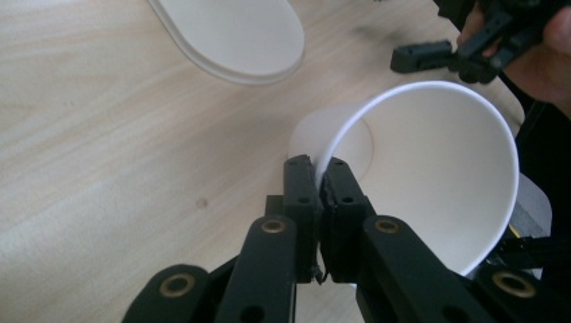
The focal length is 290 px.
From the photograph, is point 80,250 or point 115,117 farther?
point 115,117

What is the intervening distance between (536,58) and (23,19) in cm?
36.2

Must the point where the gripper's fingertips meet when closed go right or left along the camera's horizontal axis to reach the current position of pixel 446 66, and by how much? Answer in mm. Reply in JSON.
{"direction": "right", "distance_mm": 115}

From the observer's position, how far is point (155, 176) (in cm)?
15.4

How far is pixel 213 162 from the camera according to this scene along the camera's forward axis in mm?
170

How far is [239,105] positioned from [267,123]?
0.072 feet

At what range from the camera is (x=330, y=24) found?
10.55 inches

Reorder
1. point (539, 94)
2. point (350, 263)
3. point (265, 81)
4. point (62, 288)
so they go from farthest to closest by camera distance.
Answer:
point (539, 94) > point (265, 81) > point (62, 288) > point (350, 263)

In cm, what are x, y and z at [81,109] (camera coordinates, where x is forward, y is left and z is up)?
(15.2, 10.7, 2.7)

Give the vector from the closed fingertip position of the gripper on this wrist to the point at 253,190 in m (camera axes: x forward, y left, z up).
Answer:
(0.062, 0.029, -0.011)

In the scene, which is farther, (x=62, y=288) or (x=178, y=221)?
(x=178, y=221)

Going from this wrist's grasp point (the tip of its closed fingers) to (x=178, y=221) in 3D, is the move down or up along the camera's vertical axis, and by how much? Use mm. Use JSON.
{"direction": "down", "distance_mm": 25}

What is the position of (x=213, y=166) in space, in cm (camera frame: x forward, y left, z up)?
(17.0, 4.1, -0.3)

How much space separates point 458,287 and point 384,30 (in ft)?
1.009

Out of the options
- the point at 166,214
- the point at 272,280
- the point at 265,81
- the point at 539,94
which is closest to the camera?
the point at 272,280

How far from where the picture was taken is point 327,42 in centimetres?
25.6

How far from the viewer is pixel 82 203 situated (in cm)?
13.6

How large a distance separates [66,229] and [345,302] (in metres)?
0.149

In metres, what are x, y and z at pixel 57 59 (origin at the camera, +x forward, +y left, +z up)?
(0.157, 0.123, 0.055)

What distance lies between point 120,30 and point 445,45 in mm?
222

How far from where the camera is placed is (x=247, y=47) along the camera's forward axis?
20.0 cm

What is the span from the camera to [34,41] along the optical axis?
15.5 centimetres

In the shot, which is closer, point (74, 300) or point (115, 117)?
point (74, 300)

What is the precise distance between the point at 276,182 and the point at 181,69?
0.094 metres

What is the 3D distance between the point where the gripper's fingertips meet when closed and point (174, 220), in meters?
0.081

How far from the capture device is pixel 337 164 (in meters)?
0.109

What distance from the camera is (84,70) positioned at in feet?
0.525
